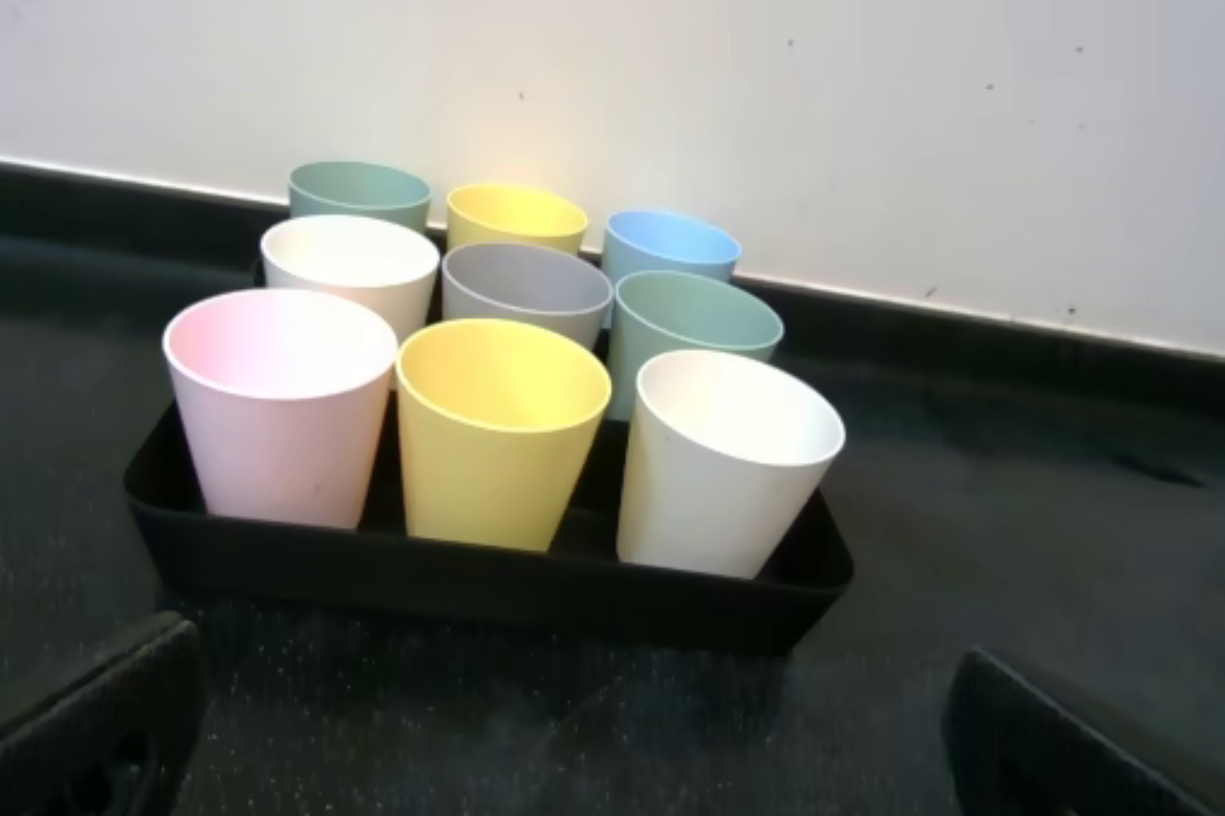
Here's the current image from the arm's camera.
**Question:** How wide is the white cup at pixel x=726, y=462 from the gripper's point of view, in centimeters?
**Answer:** Roughly 6.5 cm.

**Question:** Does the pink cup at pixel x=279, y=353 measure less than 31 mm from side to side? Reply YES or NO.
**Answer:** NO

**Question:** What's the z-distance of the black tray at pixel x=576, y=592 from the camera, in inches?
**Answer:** Estimated at 11.0 in.

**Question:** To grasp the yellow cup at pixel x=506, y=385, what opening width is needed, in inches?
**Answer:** Close to 2.5 in.

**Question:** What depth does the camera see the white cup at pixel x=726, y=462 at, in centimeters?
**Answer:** Roughly 25.3 cm from the viewpoint.

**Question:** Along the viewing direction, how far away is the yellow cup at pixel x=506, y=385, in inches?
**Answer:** Close to 12.0 in.

